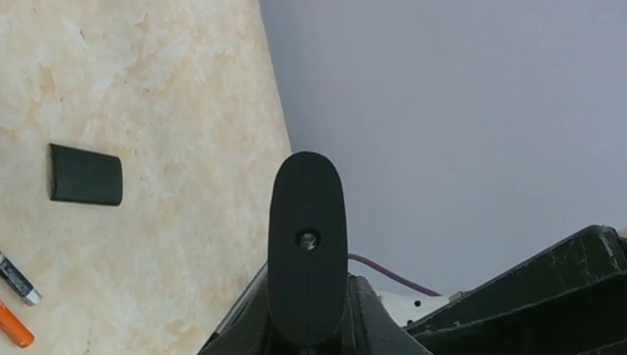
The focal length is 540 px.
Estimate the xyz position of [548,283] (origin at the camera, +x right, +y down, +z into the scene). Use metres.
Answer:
(0.088, 0.040, 0.198)

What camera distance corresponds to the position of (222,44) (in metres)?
0.64

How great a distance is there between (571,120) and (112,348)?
0.65 meters

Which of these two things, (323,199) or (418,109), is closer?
(323,199)

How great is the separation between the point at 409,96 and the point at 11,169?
1.895 feet

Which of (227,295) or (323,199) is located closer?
(323,199)

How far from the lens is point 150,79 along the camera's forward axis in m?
0.49

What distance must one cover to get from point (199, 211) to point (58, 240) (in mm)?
191

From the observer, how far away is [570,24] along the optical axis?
713 mm

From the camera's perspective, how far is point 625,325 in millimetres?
186

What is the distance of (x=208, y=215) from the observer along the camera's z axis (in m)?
0.56

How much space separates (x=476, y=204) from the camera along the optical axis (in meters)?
0.83

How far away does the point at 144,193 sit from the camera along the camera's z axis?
46.6 cm

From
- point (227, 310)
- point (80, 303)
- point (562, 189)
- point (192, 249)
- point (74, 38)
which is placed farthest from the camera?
point (562, 189)

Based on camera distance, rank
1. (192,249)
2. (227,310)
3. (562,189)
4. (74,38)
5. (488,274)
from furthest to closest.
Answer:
(488,274)
(562,189)
(227,310)
(192,249)
(74,38)

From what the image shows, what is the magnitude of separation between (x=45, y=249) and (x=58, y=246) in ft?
0.03

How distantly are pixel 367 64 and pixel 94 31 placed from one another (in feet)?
1.48

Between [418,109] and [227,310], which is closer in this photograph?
[227,310]

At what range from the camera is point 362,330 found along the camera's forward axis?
10.8 centimetres

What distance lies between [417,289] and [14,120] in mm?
703

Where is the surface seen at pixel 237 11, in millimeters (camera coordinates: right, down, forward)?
(-95, -204, 687)

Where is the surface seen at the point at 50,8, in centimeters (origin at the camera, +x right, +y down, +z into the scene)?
(-18.5, -11.9, 39.0)

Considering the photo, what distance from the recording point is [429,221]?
0.86 m
